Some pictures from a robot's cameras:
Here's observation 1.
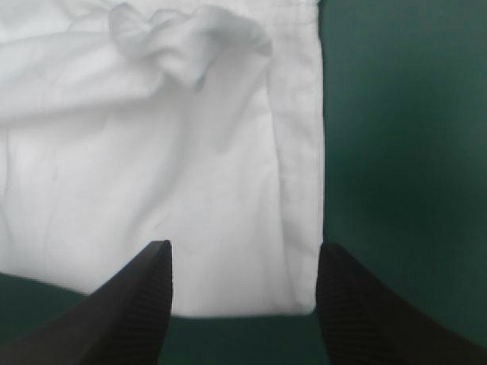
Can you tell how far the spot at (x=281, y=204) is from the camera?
0.174 m
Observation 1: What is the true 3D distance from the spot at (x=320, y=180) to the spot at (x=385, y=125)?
0.034 m
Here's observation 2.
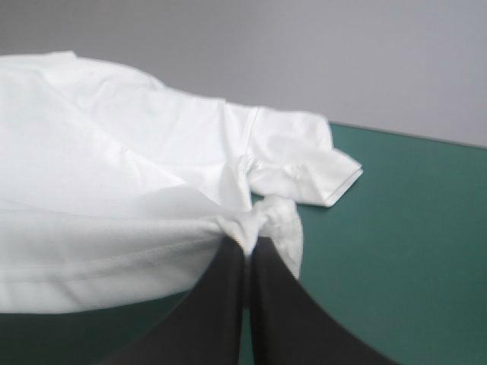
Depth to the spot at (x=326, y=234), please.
0.396 m
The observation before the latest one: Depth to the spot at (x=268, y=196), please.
0.175 m
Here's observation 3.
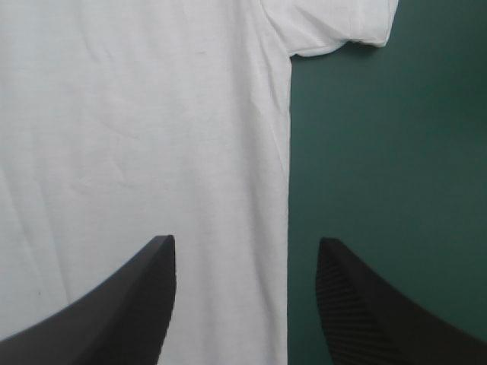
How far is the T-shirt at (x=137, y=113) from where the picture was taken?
0.235 m
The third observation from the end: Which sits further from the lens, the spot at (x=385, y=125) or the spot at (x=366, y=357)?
the spot at (x=385, y=125)
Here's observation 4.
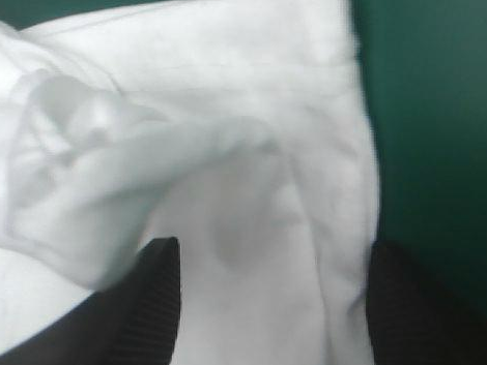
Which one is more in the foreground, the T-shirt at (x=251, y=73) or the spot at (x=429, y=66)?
the spot at (x=429, y=66)
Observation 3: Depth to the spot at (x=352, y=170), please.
0.246 m
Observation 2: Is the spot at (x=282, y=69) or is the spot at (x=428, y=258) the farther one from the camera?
the spot at (x=282, y=69)
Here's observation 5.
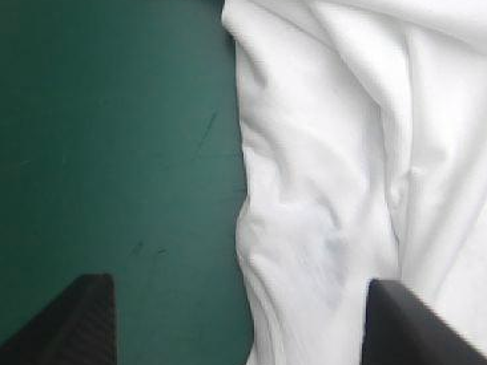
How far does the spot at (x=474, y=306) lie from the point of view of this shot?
0.354 m
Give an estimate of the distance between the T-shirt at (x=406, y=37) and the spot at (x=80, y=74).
0.193 m
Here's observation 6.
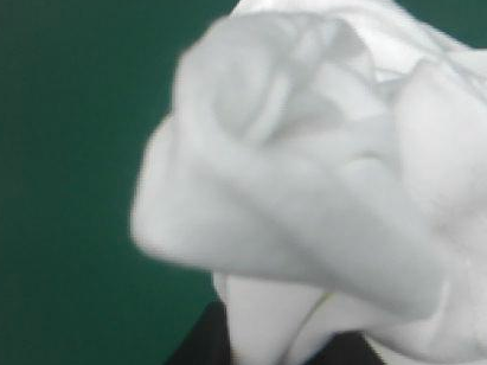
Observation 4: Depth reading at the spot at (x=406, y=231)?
0.117 m
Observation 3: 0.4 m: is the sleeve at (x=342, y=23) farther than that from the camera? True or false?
false
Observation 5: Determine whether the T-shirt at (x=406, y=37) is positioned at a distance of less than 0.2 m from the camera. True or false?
false
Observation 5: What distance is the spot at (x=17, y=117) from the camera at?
0.390 m
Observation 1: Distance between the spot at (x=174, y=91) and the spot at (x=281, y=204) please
0.072 m
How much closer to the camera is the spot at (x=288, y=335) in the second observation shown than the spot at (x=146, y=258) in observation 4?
0.039 m
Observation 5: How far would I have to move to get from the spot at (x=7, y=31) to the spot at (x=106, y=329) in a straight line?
0.333 m
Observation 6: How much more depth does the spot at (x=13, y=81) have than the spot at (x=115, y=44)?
0.080 m
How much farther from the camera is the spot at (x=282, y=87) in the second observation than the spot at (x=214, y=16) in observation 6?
0.196 m
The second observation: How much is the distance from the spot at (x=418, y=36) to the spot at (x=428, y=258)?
0.324 m
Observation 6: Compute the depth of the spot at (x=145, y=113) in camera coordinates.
0.337 m
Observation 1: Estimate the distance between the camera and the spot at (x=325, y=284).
0.112 m
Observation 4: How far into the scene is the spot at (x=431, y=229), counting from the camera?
0.113 m
